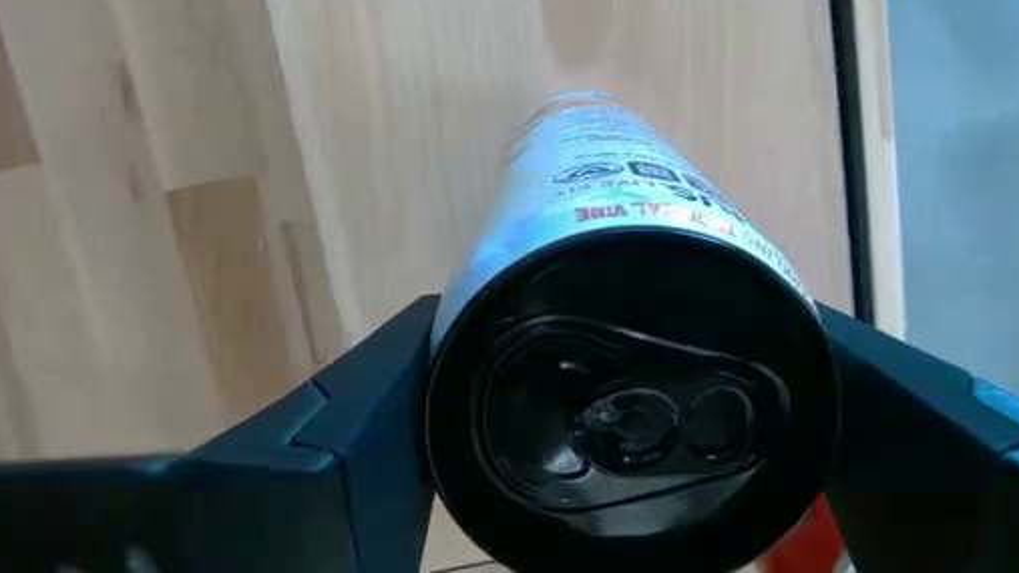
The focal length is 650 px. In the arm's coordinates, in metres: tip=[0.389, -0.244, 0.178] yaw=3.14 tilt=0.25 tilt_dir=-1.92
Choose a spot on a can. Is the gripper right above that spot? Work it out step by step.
Can: at (632, 409)
Where the gripper would land: (633, 323)
Offset right in the picture ≈ -0.005 m
Offset up in the picture ≈ -0.003 m
Picture right, in the arm's axes = (cos(yaw), sin(yaw)) = (cos(3.14), sin(3.14)) = (-1.000, 0.002)
Picture up, in the arm's axes = (-sin(yaw), cos(yaw)) = (-0.002, -1.000)
Move = offset right * picture right + offset up * picture up = -0.005 * (-1.000, 0.002) + (-0.003) * (-0.002, -1.000) = (0.005, 0.003) m
New position = tip + move = (0.389, -0.244) + (0.005, 0.003) = (0.394, -0.241) m
Length of the move = sqrt(0.005^2 + 0.003^2) = 0.006 m
Lined up (within 0.02 m)? 0.006 < 0.02, so yes
